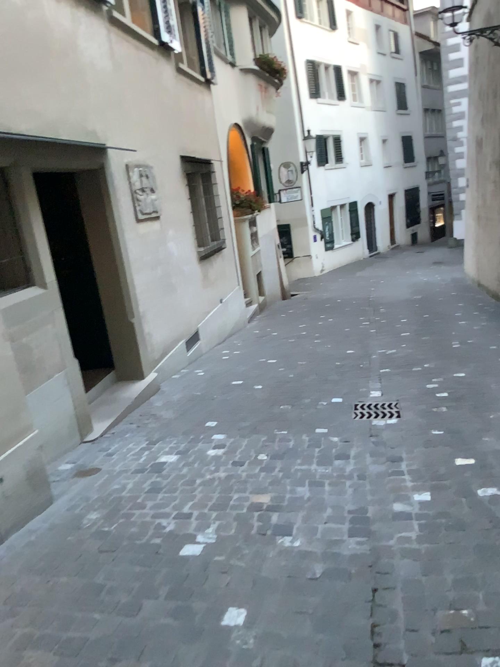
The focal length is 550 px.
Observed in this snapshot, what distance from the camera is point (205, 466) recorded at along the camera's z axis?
3.55 m

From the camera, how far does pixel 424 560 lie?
7.54ft

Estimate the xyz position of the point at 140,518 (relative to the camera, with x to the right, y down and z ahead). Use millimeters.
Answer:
(-564, 1002, 2877)

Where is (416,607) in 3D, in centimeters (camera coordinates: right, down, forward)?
(61, 103, 202)

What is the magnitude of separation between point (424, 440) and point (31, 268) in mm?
2992

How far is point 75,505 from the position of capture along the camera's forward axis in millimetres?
3098

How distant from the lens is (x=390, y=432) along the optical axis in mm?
3865

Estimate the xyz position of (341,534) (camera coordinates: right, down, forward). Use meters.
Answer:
(0.43, 0.97, 2.58)

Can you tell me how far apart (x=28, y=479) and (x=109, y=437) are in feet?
4.44

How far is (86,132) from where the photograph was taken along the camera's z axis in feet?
15.9

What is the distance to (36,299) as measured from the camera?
153 inches

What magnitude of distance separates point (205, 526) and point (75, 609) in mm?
762

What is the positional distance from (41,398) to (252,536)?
200 centimetres

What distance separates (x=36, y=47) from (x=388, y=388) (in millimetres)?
4014

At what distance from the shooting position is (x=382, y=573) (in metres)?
2.25

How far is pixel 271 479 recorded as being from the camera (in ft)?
10.7

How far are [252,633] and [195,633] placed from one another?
0.21m

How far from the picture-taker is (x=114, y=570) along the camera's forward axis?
7.86 feet
